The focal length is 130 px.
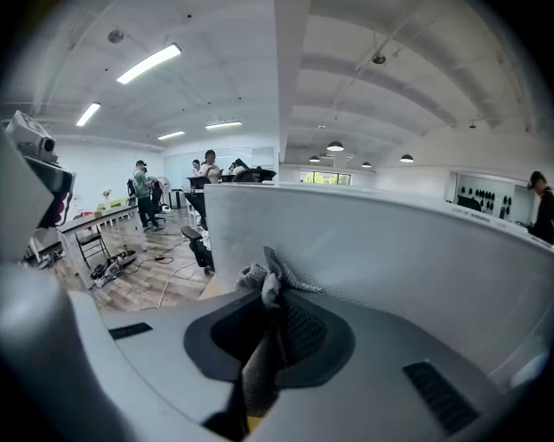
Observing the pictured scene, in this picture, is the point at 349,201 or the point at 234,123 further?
the point at 234,123

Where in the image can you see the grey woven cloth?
(268, 280)

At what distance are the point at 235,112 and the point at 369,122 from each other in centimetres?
452.3

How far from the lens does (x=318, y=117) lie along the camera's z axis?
12.266 feet

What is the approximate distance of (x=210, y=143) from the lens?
4.67 meters

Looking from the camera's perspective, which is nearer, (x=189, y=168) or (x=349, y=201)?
(x=349, y=201)

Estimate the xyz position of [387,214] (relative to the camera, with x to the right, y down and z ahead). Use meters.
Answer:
(0.055, -0.003, 0.056)

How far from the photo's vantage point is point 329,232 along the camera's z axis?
79 millimetres

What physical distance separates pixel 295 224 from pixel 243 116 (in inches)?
214.35

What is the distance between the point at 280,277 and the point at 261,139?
18.263 ft

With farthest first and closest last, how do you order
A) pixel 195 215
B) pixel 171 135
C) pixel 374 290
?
pixel 171 135, pixel 195 215, pixel 374 290

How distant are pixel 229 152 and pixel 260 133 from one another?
4.608 ft

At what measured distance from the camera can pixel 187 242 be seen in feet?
7.09

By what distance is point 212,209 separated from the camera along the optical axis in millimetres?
186

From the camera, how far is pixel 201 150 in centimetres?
484.6

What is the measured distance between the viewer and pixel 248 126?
4.33 m

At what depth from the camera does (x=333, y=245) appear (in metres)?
0.08

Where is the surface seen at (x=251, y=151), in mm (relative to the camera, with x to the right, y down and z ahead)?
(-1011, -2758, 4929)
